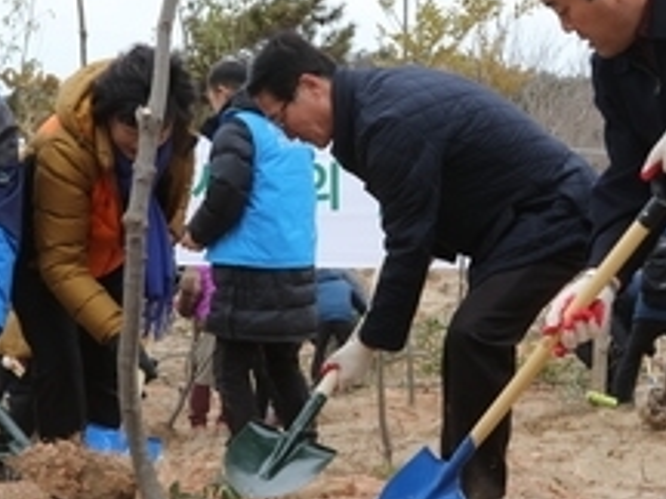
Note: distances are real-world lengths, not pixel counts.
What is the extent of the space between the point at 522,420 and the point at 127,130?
5634 millimetres

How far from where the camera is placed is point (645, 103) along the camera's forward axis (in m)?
4.59

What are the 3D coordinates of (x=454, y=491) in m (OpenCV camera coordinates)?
(0.32, 0.63, 4.94)

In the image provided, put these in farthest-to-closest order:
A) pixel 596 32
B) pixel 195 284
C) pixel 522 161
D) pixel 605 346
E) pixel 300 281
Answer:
pixel 605 346 > pixel 195 284 > pixel 300 281 > pixel 522 161 > pixel 596 32

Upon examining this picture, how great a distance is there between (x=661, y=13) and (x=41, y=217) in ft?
6.89

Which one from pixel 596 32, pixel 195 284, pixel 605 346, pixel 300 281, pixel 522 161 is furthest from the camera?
pixel 605 346

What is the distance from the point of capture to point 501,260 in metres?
5.32

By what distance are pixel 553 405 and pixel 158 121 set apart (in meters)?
7.58

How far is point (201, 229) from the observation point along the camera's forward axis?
6.97m

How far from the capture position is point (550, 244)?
5286 mm

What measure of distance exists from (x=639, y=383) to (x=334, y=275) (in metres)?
2.74

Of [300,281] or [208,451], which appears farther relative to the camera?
[208,451]

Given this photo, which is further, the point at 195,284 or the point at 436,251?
the point at 195,284

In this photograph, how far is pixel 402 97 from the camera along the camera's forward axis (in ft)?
17.1

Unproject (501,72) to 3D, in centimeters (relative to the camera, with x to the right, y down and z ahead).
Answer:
(212, -223, 2386)

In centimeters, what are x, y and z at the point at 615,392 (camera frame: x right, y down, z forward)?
(171, 87, 1145)

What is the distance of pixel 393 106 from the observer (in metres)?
5.18

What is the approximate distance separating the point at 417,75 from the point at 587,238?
669 millimetres

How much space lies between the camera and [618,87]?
4.63 m

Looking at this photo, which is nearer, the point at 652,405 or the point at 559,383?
the point at 652,405

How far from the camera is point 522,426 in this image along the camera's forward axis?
10.4 meters

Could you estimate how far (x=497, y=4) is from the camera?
15992 mm

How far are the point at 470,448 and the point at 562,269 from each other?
710 millimetres
